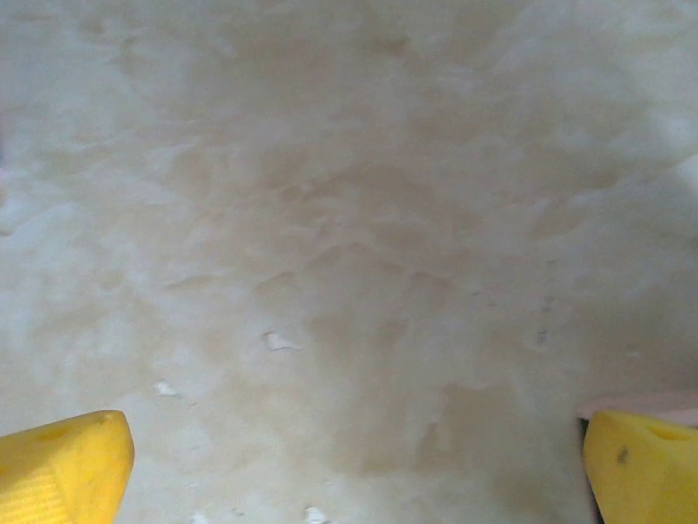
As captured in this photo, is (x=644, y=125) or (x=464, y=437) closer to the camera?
(x=464, y=437)

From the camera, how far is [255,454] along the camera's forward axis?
0.19 m

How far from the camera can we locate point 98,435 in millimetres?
83

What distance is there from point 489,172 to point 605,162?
0.180ft

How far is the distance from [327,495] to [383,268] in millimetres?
97

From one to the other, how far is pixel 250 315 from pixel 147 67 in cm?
13.6

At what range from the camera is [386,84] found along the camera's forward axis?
222 mm

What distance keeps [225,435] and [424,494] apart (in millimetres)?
86

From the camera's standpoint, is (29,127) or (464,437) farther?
(29,127)

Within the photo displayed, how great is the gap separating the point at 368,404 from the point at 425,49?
17.1cm

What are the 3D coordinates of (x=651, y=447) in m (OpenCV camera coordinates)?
(0.049, 0.030, 0.074)

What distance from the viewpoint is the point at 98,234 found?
0.21 m

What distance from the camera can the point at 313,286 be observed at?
0.672 feet

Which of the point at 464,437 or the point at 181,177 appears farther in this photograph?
the point at 181,177

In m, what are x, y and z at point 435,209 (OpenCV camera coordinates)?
(0.039, -0.024, 0.209)

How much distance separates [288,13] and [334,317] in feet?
0.51

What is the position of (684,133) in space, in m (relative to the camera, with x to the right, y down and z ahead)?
(0.159, -0.061, 0.211)

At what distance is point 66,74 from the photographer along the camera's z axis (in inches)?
9.00

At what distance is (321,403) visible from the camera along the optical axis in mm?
195

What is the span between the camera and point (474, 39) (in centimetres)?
22.4

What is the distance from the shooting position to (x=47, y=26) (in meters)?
0.23
